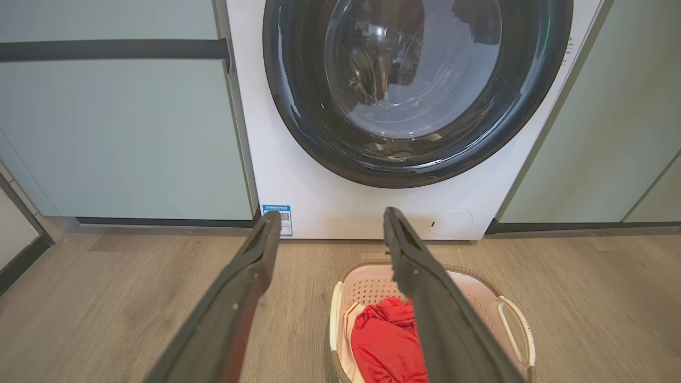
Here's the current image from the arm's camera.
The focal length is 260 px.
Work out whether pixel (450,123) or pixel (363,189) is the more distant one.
Pixel (363,189).
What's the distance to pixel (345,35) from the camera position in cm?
42.2 centimeters.
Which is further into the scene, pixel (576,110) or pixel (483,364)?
Pixel (576,110).
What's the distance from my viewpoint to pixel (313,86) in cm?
45.0 centimeters.
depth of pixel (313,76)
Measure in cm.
44.1 centimeters.
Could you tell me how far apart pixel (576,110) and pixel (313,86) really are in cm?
53.8 centimeters.
